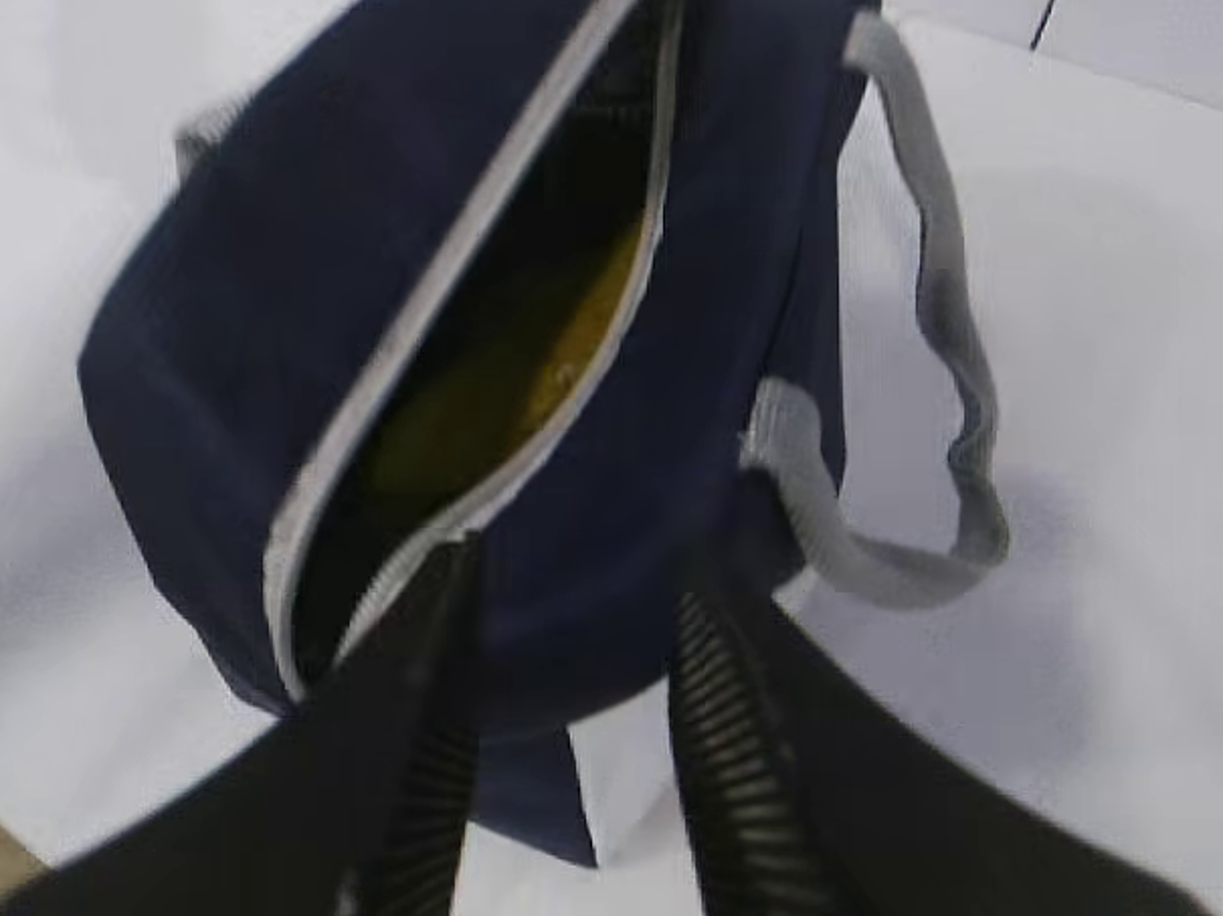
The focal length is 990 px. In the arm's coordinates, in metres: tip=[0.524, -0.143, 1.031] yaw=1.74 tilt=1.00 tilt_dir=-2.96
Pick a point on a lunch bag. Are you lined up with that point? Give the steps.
Lunch bag: pixel (233, 290)
Going straight down, the gripper lands at: (575, 852)
Gap right in the picture ~ -0.067 m
Gap up in the picture ~ 0.083 m
Picture right, in the arm's axes = (cos(yaw), sin(yaw)) = (cos(1.74), sin(1.74)) = (-0.168, 0.986)
Picture up, in the arm's axes = (-sin(yaw), cos(yaw)) = (-0.986, -0.168)
Move = gap right * picture right + gap up * picture up = -0.067 * (-0.168, 0.986) + 0.083 * (-0.986, -0.168) = (-0.071, -0.080) m
Goal = tip + move = (0.524, -0.143) + (-0.071, -0.080) = (0.453, -0.223) m
Distance to move = sqrt((-0.071)**2 + (-0.080)**2) = 0.107 m
Lined up (within 0.02 m)? 0.107 >= 0.02, so no
